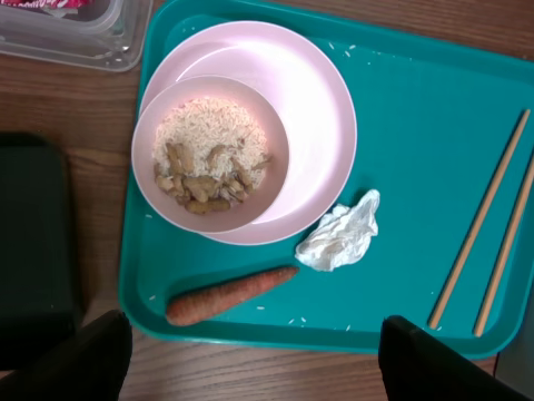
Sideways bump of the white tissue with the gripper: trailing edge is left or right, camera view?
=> left
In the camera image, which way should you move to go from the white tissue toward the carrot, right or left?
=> left
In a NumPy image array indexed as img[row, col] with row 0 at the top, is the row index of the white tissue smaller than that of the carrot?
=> yes
